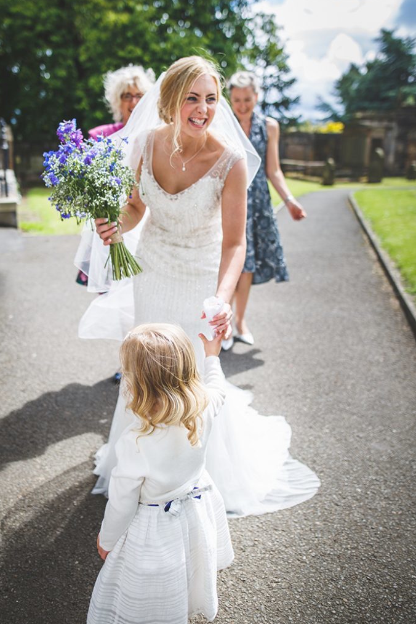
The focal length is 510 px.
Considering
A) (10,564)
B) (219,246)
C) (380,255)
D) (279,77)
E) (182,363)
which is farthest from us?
(279,77)

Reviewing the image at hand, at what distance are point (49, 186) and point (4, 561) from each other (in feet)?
6.35

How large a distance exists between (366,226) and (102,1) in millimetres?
17760

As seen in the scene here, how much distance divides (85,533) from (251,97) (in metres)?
3.96

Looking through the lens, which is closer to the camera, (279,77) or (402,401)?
(402,401)

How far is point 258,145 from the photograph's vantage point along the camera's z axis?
5115 mm

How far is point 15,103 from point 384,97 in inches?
1418

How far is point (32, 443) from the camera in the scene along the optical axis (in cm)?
367

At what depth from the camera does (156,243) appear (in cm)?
305

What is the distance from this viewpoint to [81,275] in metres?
4.40

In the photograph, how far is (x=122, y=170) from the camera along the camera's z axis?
2.60 metres

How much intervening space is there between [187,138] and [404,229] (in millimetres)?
10170

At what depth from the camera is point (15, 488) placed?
3.19 meters

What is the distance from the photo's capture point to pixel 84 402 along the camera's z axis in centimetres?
427

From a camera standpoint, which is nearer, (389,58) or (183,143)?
(183,143)

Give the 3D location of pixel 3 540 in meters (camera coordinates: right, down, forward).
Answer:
(-1.11, 1.24, 2.78)

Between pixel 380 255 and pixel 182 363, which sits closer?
pixel 182 363

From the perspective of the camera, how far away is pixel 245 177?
298cm

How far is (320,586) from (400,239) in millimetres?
9300

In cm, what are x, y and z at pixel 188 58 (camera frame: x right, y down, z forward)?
(-11, -138, 277)

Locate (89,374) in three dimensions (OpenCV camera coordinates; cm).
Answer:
(-111, 58, 479)

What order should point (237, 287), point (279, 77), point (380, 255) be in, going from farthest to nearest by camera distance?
1. point (279, 77)
2. point (380, 255)
3. point (237, 287)

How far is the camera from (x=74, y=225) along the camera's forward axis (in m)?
12.1
